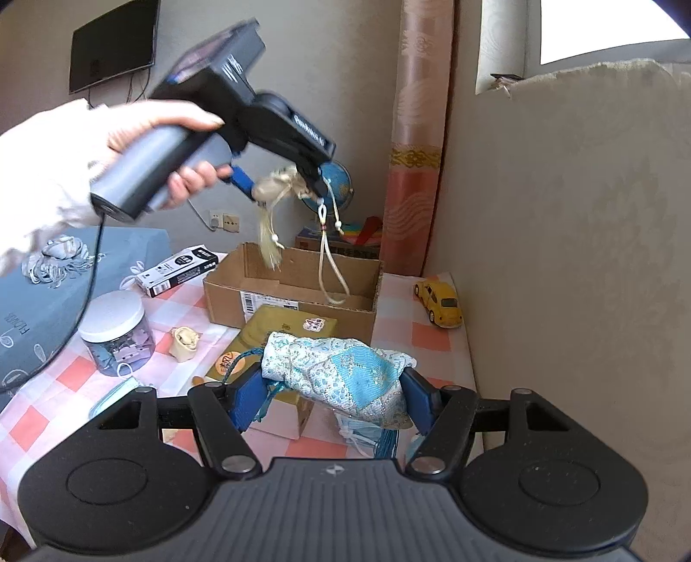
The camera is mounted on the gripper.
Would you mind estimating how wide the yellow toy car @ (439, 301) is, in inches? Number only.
2.0

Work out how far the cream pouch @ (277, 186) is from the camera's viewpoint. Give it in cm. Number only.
32.5

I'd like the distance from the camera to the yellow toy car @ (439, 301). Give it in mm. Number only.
461

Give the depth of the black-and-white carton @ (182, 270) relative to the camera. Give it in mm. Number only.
529

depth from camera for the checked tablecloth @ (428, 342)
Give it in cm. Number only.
43.1

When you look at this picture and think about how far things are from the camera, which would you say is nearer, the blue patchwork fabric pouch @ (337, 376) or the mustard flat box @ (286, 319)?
blue patchwork fabric pouch

